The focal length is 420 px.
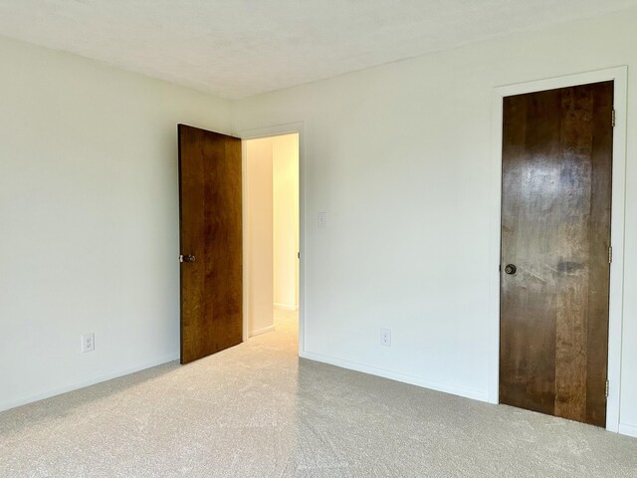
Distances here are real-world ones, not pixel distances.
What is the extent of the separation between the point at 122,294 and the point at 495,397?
2789mm

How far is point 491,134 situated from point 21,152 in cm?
299

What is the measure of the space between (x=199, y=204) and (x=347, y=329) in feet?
5.32

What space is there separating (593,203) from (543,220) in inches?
10.5

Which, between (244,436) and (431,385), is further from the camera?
(431,385)

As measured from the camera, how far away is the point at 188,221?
3.48m

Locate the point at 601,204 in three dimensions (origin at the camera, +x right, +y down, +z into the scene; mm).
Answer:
(1592, -193, 2365)

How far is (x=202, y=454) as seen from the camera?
7.04 feet

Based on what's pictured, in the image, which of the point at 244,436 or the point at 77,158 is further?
the point at 77,158

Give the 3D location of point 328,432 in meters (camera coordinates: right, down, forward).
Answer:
(0.06, 1.09, 2.36)

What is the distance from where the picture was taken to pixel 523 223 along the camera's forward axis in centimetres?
261

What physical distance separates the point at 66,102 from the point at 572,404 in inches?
149

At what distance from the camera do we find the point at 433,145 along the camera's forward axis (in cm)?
292

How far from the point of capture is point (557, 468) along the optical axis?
2.04 meters

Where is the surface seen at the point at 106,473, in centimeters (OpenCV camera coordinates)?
(-100, 111, 199)

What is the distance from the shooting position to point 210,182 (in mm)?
3664

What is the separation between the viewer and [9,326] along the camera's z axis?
2.65 meters

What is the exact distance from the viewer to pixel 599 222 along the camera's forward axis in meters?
2.38

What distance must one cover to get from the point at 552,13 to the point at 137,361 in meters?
3.70

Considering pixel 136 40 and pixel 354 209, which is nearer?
pixel 136 40

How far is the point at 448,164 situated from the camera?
286 centimetres
